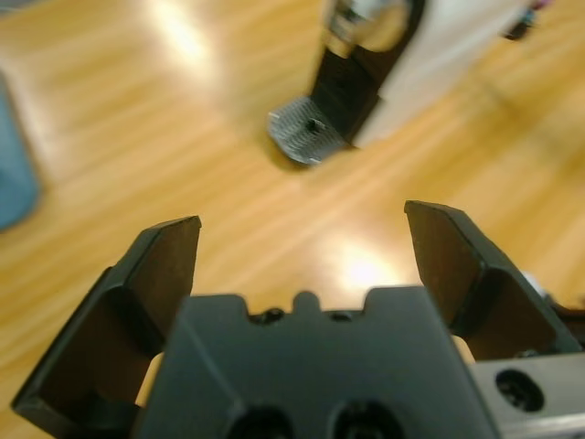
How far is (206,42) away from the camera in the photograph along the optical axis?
36.8 centimetres

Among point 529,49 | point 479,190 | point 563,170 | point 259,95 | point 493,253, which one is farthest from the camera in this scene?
point 529,49

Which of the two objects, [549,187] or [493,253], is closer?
[493,253]

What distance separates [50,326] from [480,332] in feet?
1.148

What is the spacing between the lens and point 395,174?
376mm

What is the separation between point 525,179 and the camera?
417mm

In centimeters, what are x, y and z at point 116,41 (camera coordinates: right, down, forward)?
(-23.6, -25.3, 34.5)

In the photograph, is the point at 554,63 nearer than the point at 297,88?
No

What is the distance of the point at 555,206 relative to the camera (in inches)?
16.44

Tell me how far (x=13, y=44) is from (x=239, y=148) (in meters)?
0.319

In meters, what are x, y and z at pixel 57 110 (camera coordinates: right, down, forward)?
(-0.283, -0.148, 0.310)

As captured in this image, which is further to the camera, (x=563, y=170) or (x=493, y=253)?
(x=563, y=170)

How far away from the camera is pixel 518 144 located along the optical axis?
1.416 ft

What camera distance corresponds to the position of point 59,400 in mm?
56

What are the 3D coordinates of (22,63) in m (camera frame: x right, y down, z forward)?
(-0.341, -0.214, 0.315)

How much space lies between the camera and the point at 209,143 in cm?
33.5

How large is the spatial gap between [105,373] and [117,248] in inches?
10.27

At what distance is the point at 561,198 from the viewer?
1.390 ft

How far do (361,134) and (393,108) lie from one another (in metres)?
0.046

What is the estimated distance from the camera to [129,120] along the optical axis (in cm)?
32.4

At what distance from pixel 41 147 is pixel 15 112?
5.9 centimetres

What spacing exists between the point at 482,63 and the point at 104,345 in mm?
625

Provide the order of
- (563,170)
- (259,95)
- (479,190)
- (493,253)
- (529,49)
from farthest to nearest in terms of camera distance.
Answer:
(529,49) > (563,170) > (479,190) > (259,95) > (493,253)
